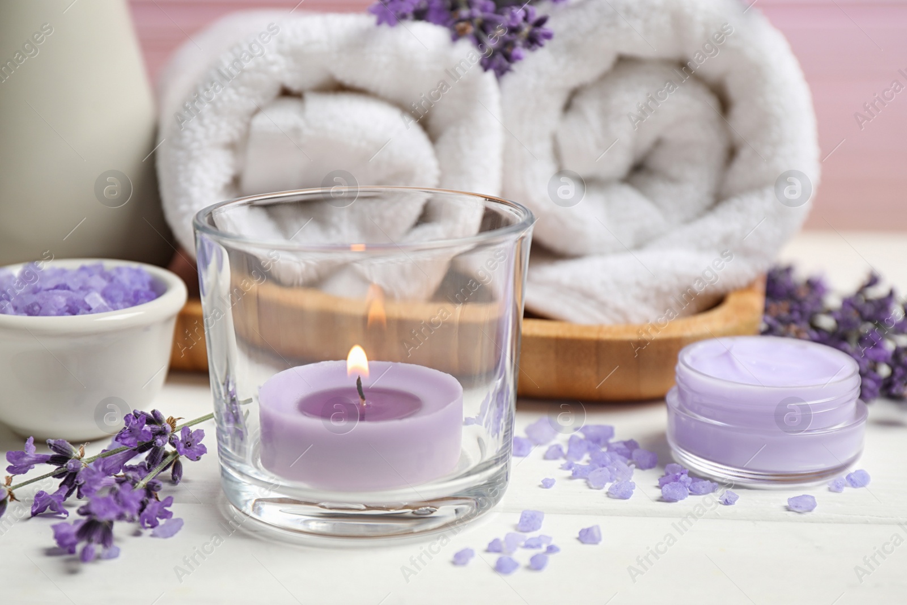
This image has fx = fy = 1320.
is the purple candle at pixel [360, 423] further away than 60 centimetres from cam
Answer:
Nope
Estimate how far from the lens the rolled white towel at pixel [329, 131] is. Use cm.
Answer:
Approx. 37.2 centimetres
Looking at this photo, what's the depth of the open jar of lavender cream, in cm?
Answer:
Approx. 32.1 centimetres
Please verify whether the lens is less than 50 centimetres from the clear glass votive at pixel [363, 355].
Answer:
Yep
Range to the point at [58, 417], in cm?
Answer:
Approx. 33.6 centimetres
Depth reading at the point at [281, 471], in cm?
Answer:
Approx. 29.2 centimetres
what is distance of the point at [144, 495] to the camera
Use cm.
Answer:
Approx. 29.8 centimetres
